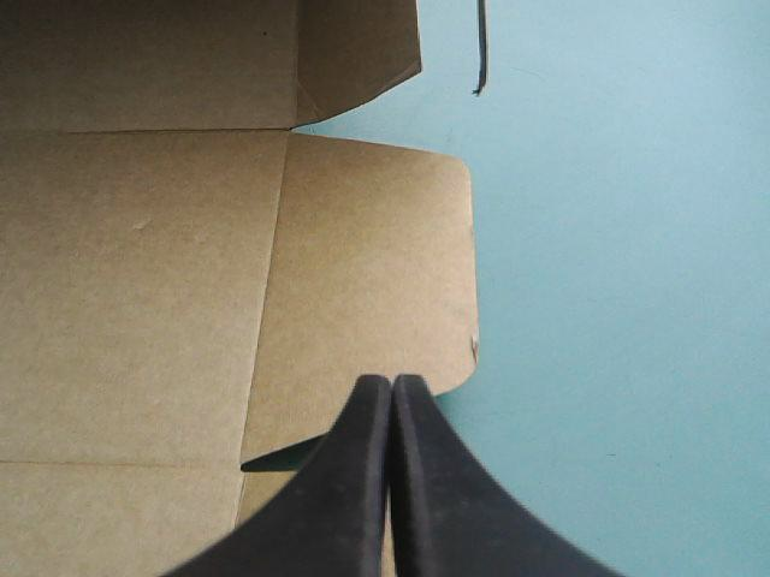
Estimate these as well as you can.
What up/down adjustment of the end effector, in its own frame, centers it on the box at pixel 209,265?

1.6in down

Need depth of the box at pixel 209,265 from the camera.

12.3in

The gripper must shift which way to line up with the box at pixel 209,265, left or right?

left

